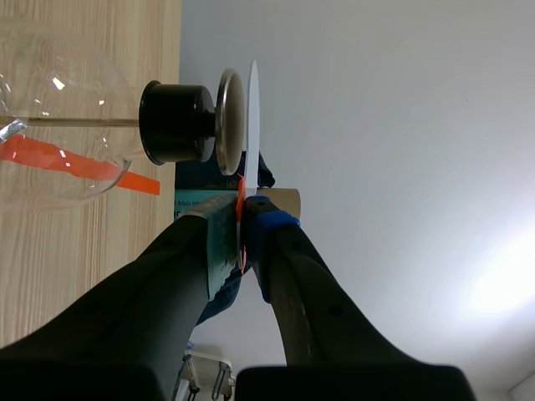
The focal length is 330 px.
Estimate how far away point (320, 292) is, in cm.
7.1
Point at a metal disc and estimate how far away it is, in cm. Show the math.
Pixel: (229, 106)
Edges: (228, 175), (231, 69)
Size in pixels = √((231 − 228)² + (175 − 69)²) = 106 px
Actual size ≈ 4.6 cm
Depth = focal length × actual size / size in pixels = 330 × 4.6 / 106 = 14.3 cm
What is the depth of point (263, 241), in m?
0.101
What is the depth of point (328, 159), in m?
1.078
